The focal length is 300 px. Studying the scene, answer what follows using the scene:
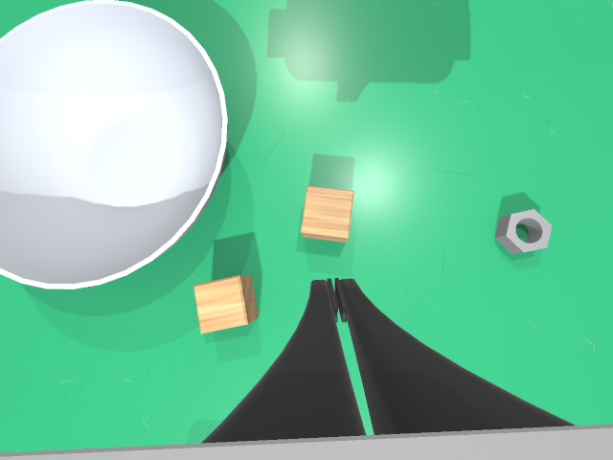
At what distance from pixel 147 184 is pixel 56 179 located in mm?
68

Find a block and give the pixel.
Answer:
(327, 214)

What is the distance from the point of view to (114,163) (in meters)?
0.234

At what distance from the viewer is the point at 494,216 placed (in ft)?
0.693

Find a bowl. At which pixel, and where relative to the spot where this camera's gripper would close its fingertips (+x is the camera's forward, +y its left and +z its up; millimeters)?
(102, 142), offset (139, 168, 87)

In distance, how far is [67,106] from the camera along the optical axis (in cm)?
23.1

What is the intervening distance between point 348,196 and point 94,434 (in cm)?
23.9

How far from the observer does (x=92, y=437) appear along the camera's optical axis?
0.211 m

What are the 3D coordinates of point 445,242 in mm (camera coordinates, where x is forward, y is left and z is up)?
(211, -97, -9)

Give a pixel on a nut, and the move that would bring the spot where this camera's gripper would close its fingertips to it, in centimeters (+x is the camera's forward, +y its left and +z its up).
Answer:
[533, 226], offset (10.4, -14.2, 2.0)

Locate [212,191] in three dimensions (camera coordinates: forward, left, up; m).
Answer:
(0.174, 0.054, 0.022)

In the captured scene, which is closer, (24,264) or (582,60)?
(24,264)

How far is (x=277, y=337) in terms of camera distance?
21.1 cm

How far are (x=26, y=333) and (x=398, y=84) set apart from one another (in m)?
0.335

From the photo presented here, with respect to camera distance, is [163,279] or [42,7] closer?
[163,279]

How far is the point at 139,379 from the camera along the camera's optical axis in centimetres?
21.4

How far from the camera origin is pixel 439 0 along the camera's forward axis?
0.237 meters

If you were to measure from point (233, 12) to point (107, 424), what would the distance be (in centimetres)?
32.5

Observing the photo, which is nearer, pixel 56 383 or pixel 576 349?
pixel 576 349

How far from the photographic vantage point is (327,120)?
0.755 feet
